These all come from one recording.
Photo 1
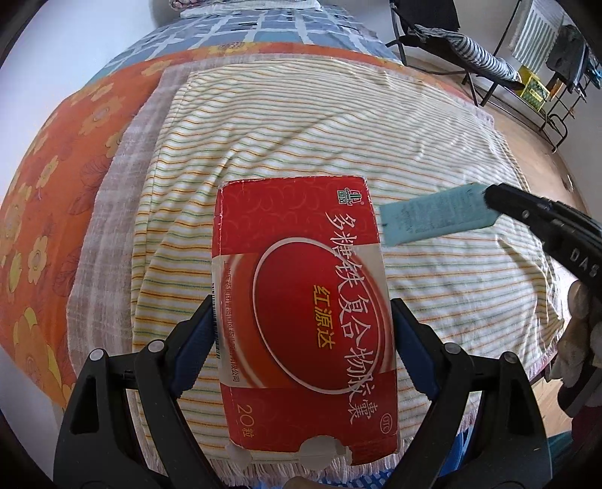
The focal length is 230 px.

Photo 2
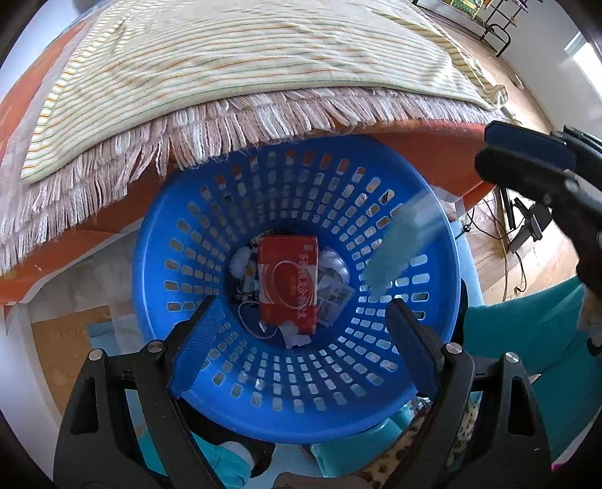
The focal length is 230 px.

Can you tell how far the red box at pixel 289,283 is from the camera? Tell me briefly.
About 27.2 cm from the camera.

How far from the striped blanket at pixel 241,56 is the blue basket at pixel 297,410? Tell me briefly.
Roughly 26.1 cm.

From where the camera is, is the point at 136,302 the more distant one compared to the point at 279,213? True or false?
False.

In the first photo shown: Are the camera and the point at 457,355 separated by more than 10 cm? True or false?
False.

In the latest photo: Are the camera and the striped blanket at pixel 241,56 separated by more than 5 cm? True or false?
True.

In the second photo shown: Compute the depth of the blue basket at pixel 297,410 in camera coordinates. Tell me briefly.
It's 15.0 cm away.

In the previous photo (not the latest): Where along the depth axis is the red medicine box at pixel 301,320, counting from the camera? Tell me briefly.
It's roughly 9.3 cm from the lens.

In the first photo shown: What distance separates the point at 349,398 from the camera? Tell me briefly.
The point at 349,398 sits about 8.0 cm away.

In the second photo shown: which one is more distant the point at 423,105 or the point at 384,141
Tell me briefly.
The point at 384,141 is further away.

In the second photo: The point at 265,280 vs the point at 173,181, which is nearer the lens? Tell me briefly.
That would be the point at 173,181.

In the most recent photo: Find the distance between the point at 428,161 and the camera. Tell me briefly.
Roughly 25.6 cm.

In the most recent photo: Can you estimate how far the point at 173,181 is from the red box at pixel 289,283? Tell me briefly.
I get 17.5 cm.

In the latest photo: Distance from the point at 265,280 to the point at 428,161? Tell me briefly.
~25.5 cm

